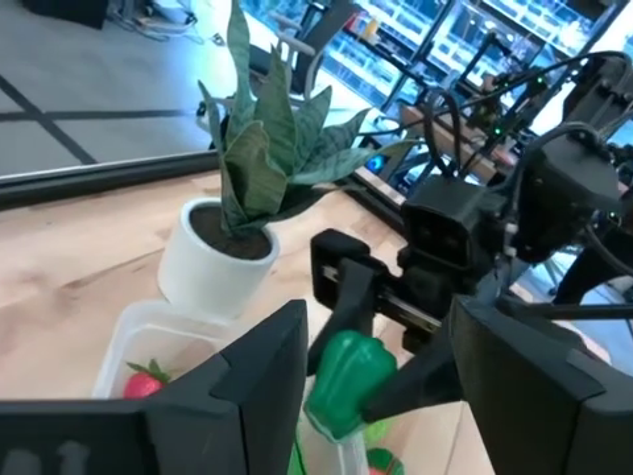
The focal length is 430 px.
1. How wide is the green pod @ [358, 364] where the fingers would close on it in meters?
0.029m
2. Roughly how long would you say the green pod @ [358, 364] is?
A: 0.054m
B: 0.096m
A
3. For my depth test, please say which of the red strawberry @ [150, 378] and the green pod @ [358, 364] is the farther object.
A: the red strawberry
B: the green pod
A
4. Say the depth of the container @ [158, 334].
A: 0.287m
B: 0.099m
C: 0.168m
A
